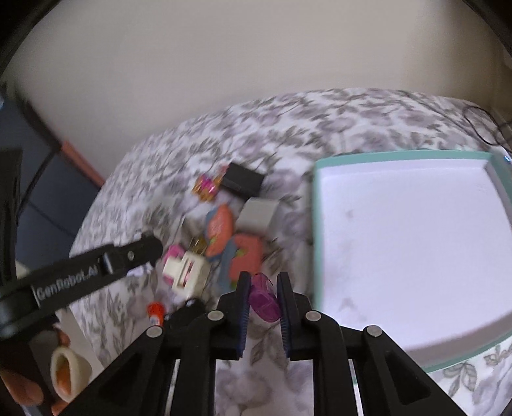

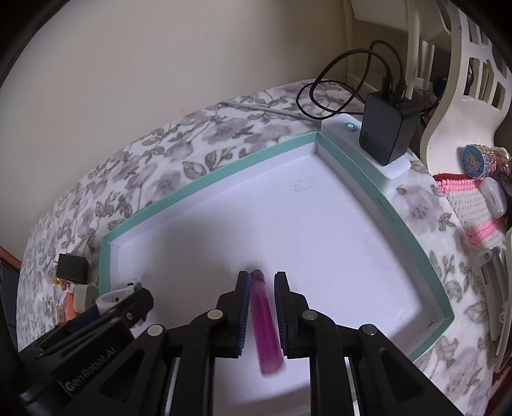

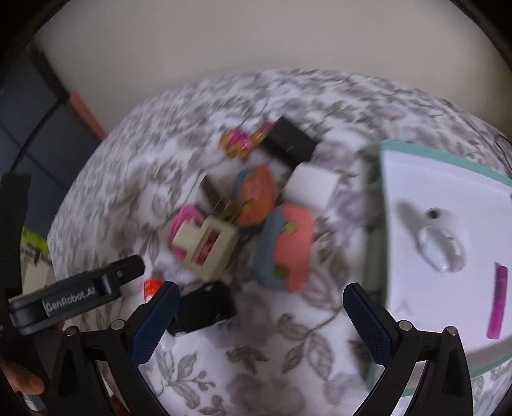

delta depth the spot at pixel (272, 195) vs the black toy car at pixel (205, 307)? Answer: 5.0 cm
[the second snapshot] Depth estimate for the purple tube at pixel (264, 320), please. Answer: 12.6 cm
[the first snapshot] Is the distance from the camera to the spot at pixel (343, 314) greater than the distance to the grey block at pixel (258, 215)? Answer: No
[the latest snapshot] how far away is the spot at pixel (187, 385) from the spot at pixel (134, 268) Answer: 12.1 cm
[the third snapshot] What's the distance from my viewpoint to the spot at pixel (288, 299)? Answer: 15.2 cm
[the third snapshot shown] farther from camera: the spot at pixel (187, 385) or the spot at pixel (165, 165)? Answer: The spot at pixel (165, 165)
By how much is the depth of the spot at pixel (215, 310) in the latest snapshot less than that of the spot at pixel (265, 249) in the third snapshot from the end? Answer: 9.1 cm
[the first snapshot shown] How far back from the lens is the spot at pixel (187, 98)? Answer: 53.5 cm
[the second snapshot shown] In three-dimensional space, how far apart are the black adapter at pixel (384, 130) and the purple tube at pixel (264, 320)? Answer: 18.1 cm
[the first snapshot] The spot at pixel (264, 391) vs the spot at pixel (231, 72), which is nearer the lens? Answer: The spot at pixel (264, 391)
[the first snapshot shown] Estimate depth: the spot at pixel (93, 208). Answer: 60.6 cm
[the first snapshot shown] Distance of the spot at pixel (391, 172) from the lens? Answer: 20.7 cm
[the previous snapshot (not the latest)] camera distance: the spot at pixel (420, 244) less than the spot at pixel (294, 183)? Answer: Yes
